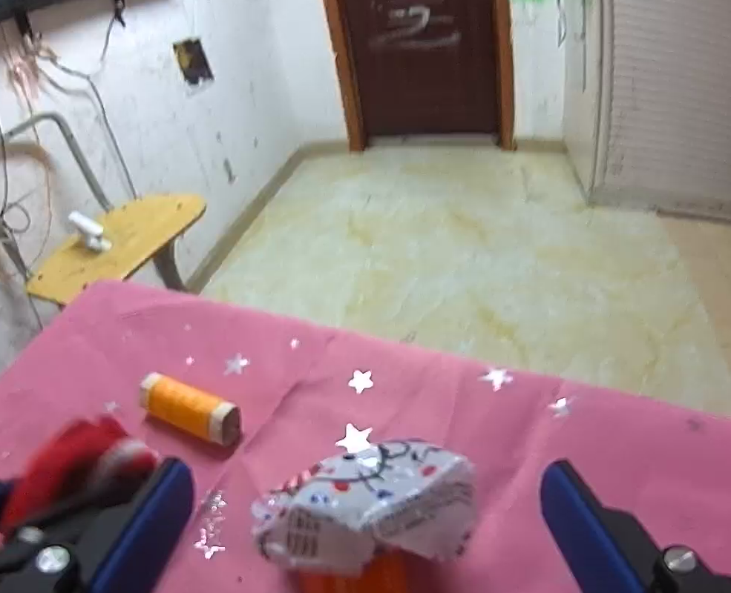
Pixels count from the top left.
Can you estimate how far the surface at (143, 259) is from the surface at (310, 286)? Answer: 83cm
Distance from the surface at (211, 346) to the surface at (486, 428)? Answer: 14cm
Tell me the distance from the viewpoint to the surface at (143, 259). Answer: 78cm
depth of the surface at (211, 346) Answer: 23cm
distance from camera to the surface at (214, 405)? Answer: 18cm
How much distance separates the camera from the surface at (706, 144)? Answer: 142cm
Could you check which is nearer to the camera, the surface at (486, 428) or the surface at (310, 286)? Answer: the surface at (486, 428)
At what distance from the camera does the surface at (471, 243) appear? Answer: 163cm
